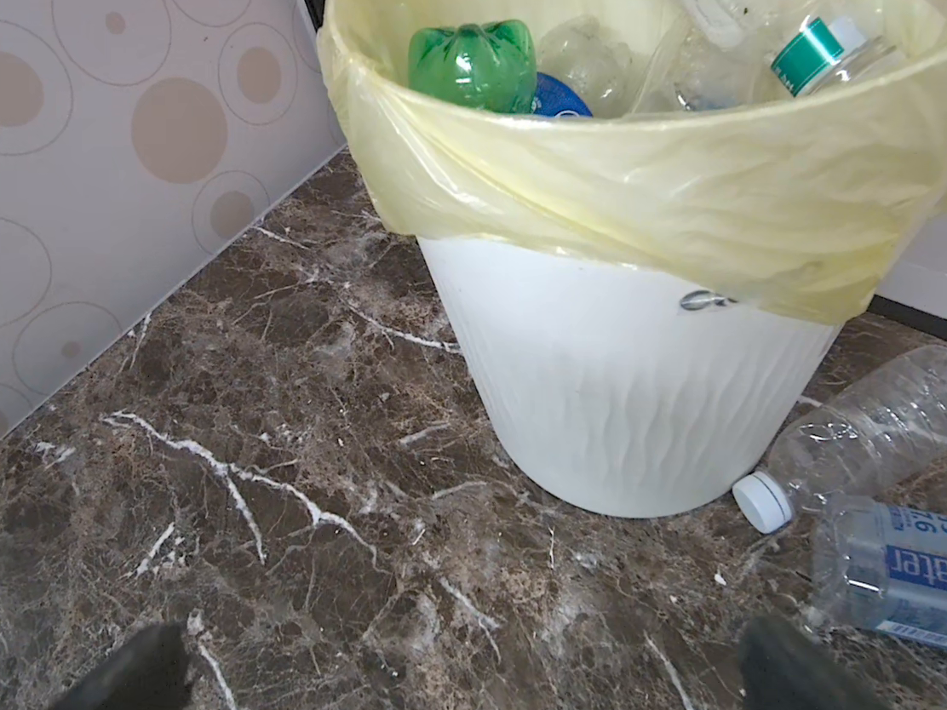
Fill the blank with left or right so the sentence is correct for the camera view: 'The gripper is not to the ___ of the liner.'
Answer: Right.
If I push the liner from its left side, will it move toward the centre or away from the centre of the photo?
Answer: Away from the centre.
Would it be correct to say the liner sits farther from the lens than the green bottle at column 473, row 66?
Answer: No.
